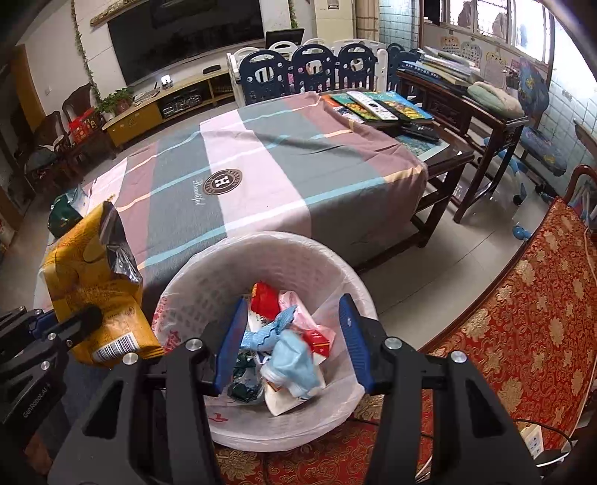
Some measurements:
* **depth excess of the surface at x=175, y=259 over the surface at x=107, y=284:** 19.4 cm
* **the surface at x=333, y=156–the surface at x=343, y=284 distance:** 27.0 cm
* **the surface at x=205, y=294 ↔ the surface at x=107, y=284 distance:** 20.9 cm
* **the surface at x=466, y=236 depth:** 81.8 cm
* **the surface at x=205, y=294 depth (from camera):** 32.7 cm
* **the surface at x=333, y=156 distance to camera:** 43.0 cm
